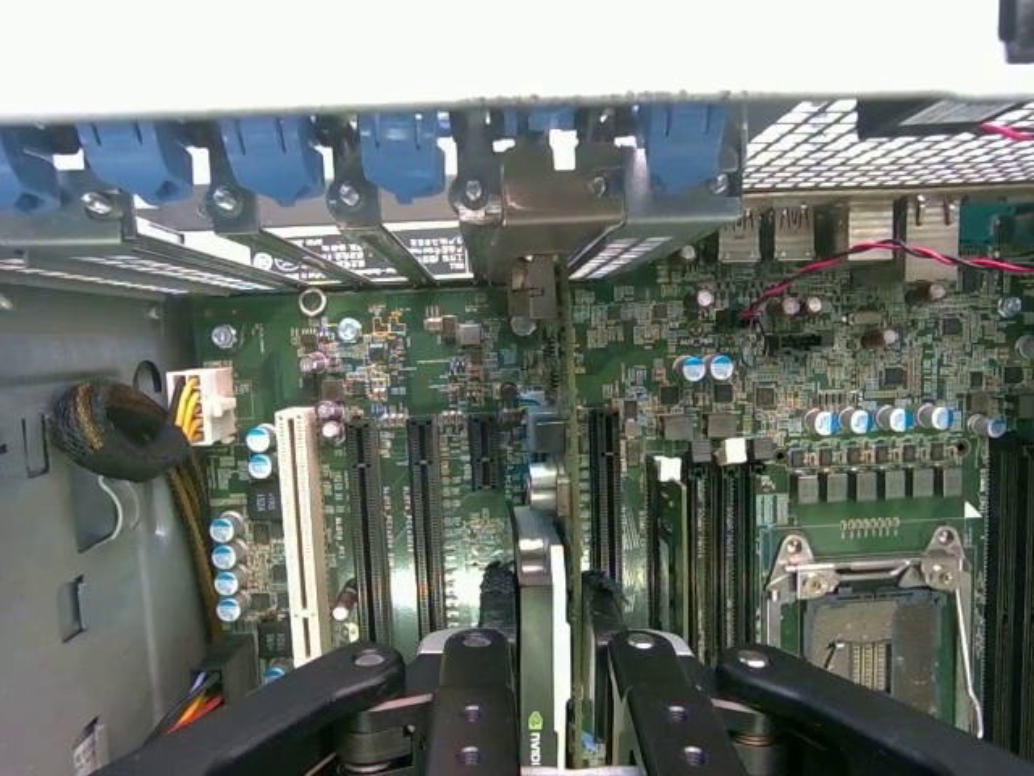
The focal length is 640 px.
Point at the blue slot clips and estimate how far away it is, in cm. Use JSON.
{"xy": [406, 154], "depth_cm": 9.3}
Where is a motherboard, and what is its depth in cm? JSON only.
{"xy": [776, 532], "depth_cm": 22.4}
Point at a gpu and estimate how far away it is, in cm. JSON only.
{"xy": [540, 582], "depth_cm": 14.5}
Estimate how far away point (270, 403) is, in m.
0.215
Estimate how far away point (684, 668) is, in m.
0.099
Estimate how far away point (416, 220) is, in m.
0.108
